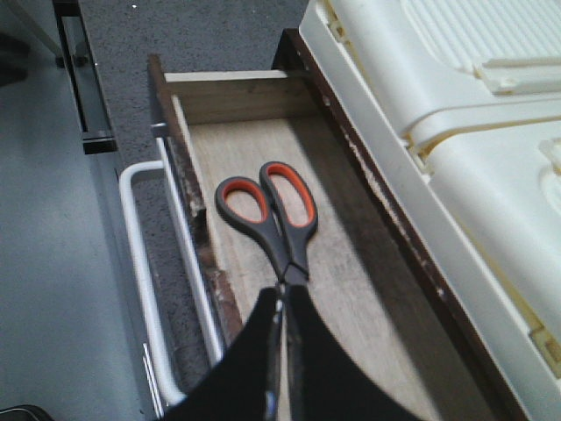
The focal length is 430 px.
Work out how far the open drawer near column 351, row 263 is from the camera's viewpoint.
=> That's 32.3 centimeters.
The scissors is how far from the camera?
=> Around 32.3 centimeters.
